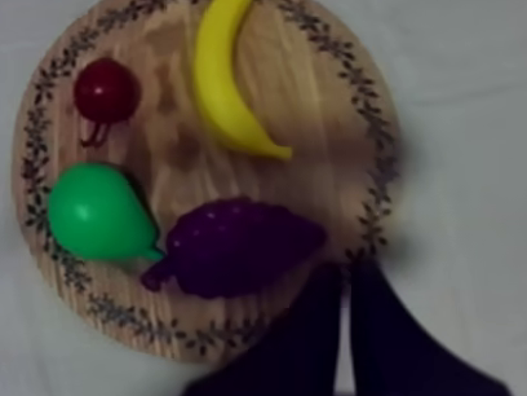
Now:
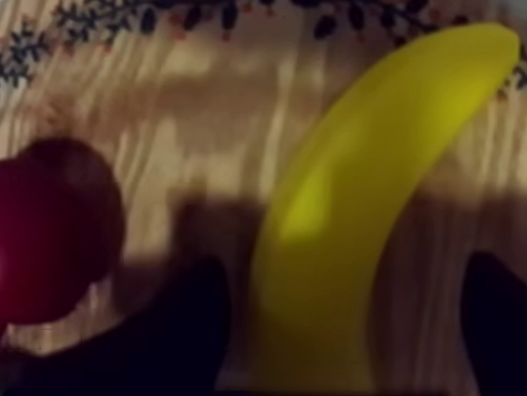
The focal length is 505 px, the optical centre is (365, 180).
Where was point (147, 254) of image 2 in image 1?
[152, 94]
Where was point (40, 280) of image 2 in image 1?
[118, 87]
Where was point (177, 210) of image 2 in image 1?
[159, 75]
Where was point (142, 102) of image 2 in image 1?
[139, 43]
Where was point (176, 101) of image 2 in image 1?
[151, 39]
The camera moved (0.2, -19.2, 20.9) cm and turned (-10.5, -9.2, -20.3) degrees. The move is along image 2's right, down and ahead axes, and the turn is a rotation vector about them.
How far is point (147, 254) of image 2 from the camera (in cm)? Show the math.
Same point in image 1: (152, 94)
Lens distortion: too large to triangulate
Estimated depth ≈ 14.0 cm
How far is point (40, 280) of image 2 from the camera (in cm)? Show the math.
Same point in image 1: (118, 87)
Lens distortion: too large to triangulate
Estimated depth ≈ 10.4 cm
